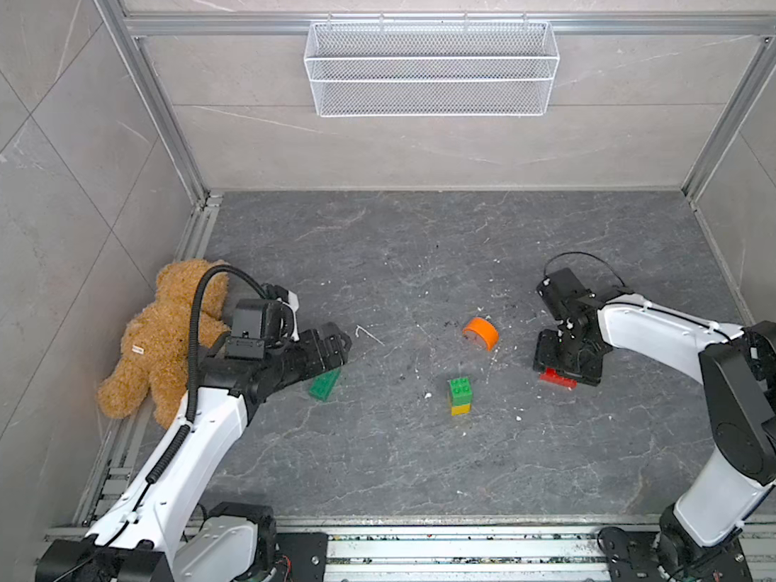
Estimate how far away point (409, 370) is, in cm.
94.7
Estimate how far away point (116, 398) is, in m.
0.890
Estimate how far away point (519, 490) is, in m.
0.817
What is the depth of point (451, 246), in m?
1.137
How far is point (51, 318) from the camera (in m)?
0.792
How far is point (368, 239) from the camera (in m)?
1.144
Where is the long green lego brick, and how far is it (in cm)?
(322, 386), 90.7 cm
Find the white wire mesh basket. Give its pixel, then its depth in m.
(349, 77), 0.956 m
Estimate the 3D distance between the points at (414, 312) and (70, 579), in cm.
69.3
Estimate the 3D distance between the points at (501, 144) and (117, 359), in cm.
87.4
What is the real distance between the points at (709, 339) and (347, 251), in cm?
75.5
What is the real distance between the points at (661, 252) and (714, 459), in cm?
64.3
